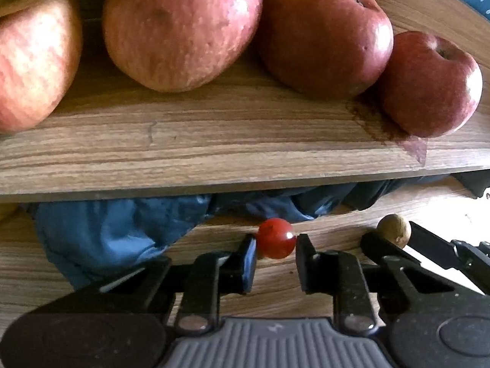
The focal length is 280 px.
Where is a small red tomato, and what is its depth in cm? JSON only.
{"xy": [276, 238], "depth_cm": 14.0}
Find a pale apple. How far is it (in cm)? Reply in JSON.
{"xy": [177, 22], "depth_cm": 7.7}
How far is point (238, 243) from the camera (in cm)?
16.5
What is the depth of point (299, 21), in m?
0.10
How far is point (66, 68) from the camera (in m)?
0.08
